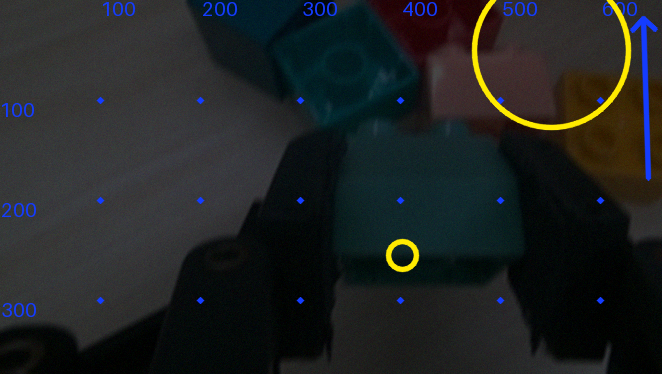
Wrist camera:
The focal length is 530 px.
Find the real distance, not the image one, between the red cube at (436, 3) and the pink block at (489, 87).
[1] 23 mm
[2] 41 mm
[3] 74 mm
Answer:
[2]
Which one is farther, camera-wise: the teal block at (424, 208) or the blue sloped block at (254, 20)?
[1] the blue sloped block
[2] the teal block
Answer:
[1]
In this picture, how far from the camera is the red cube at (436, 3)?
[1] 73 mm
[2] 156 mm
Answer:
[2]
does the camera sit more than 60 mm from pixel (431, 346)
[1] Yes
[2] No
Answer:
[1]
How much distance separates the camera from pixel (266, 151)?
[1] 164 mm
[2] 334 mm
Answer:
[1]
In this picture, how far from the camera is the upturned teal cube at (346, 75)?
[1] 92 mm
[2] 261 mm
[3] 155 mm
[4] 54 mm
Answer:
[3]
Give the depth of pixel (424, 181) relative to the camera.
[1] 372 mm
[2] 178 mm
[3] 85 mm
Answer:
[3]
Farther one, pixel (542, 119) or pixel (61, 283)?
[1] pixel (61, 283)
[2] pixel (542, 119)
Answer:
[1]
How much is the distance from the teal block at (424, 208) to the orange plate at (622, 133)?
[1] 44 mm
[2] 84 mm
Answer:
[2]
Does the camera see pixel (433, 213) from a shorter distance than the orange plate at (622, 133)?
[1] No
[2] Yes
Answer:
[2]
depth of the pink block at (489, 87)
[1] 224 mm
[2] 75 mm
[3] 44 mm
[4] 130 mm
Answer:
[4]
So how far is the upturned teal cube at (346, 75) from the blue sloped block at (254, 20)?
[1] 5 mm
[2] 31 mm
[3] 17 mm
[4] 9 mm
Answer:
[2]
